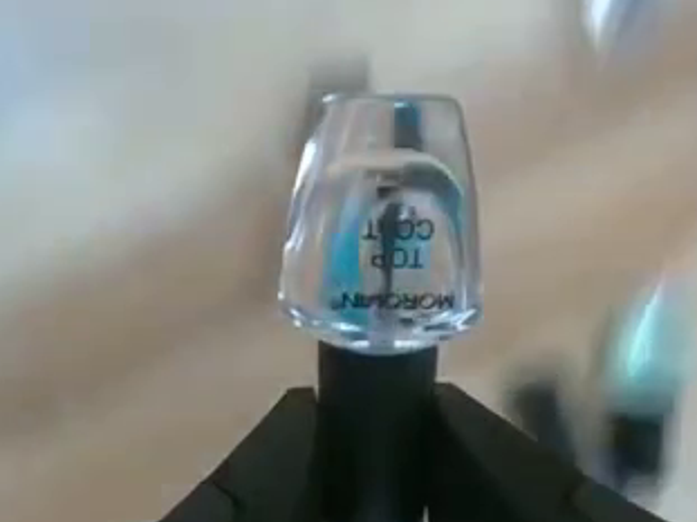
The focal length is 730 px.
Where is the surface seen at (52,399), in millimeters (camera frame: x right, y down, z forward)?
(-73, 34, 175)

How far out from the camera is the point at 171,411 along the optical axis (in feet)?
0.610

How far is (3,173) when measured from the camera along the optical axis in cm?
17.1

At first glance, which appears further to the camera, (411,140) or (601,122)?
(601,122)

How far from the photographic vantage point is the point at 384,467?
0.322ft

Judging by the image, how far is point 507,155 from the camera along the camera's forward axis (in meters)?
0.227

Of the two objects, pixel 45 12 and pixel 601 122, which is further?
pixel 601 122

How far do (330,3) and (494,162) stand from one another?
0.068 metres

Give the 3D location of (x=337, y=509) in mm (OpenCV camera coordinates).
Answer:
(-2, 34, 99)

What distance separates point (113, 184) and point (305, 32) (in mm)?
68

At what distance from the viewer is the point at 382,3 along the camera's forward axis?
0.211m

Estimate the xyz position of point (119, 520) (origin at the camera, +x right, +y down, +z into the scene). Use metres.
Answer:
(-0.059, 0.066, 0.180)

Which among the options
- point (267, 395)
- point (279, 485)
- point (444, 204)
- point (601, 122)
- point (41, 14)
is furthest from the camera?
point (601, 122)

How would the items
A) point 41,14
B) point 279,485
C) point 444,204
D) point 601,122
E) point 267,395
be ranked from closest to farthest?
point 279,485, point 444,204, point 41,14, point 267,395, point 601,122

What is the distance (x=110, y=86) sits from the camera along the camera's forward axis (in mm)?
181

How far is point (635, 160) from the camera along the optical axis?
0.246 meters

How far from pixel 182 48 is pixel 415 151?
0.374ft

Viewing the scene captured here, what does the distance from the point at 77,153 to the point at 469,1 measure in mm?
124

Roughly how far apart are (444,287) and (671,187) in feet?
0.614

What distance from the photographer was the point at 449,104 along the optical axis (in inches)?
3.97

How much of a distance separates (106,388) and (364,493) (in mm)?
103

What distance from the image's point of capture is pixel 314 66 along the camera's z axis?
0.666 feet

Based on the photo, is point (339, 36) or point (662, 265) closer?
point (339, 36)
